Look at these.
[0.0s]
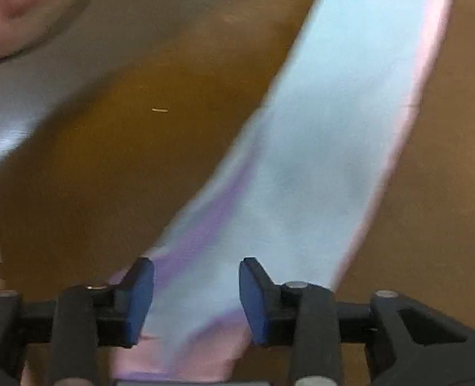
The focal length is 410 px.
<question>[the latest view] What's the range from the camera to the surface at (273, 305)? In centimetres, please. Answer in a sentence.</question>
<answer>The estimated depth of the surface at (273, 305) from the camera is 9.6 cm.</answer>
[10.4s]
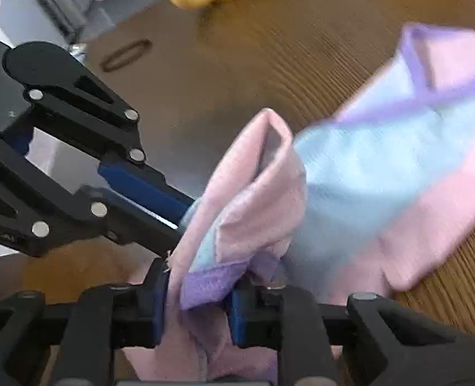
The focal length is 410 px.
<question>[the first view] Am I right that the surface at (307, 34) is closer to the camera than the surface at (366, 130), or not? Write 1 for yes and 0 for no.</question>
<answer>0</answer>
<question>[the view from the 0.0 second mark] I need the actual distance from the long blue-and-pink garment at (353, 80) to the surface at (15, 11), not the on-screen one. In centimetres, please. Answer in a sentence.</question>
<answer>From the long blue-and-pink garment at (353, 80) to the surface at (15, 11) it is 23.1 cm.</answer>
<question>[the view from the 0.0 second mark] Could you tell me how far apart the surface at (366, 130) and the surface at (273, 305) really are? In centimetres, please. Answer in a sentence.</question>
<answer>The real-world distance between the surface at (366, 130) and the surface at (273, 305) is approximately 18.2 cm.</answer>
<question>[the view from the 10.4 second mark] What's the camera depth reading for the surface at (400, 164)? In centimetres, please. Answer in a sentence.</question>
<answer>The distance between the camera and the surface at (400, 164) comes out to 21.3 cm.</answer>
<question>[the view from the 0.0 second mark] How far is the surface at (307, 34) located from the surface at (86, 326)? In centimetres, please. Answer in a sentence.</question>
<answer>The surface at (86, 326) lies at a distance from the surface at (307, 34) of about 27.1 cm.</answer>
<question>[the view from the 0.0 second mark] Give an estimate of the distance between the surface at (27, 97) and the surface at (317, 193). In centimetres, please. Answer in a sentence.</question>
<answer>A straight line from the surface at (27, 97) to the surface at (317, 193) would be 24.5 cm long.</answer>
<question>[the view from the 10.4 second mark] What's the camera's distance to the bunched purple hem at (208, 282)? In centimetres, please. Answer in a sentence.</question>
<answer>Looking through the camera, the bunched purple hem at (208, 282) is about 12.2 cm away.</answer>
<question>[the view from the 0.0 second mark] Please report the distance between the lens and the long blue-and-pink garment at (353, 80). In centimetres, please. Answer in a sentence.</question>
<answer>The long blue-and-pink garment at (353, 80) is at a depth of 26.6 cm.</answer>
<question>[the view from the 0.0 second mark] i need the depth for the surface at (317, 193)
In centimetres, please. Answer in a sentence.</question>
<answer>Relative to the camera, the surface at (317, 193) sits at a depth of 23.6 cm.</answer>
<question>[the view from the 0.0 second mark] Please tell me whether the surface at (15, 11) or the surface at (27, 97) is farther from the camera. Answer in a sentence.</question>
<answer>Seen from the camera, of the surface at (15, 11) and the surface at (27, 97) the further one is the surface at (27, 97).</answer>
